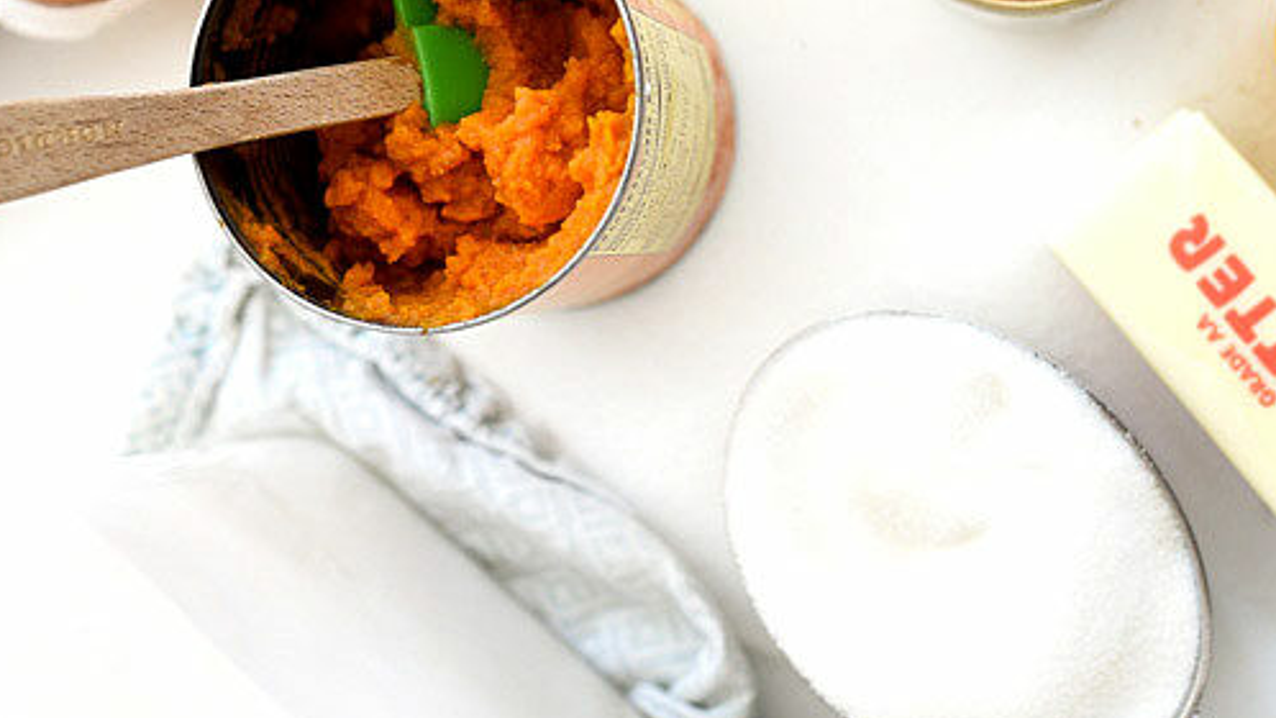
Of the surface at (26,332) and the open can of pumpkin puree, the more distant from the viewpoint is the surface at (26,332).
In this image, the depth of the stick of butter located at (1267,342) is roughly 0.438 m.
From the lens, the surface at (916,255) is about 0.478 m away.
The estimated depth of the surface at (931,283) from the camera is 0.478 m.
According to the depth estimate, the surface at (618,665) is 0.485 m from the camera.
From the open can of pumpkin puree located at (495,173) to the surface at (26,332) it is 0.143 m.
